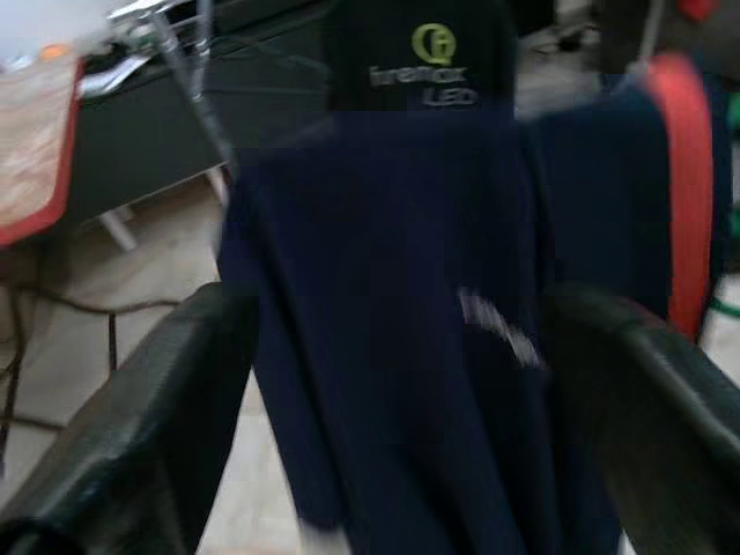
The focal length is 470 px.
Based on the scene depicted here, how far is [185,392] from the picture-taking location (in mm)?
63

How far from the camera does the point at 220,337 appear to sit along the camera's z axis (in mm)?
76

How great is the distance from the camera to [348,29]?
0.92 meters

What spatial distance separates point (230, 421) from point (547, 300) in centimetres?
6.8

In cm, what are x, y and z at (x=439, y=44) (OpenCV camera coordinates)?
(12.0, -44.0, 88.2)

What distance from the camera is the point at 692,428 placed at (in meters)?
0.06

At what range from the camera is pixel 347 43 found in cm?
94.0

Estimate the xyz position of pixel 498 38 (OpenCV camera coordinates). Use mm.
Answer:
(220, -429, 838)

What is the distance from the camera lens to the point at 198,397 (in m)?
0.07

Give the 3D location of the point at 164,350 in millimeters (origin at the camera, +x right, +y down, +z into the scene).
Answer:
(-31, 11, 68)

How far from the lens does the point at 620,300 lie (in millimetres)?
83

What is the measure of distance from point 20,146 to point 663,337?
72.3cm

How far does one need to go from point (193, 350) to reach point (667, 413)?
6.7 centimetres

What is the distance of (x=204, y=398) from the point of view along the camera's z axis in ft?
0.23

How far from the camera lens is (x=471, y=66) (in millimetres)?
889

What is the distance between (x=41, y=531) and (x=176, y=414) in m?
0.02

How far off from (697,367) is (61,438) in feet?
0.28
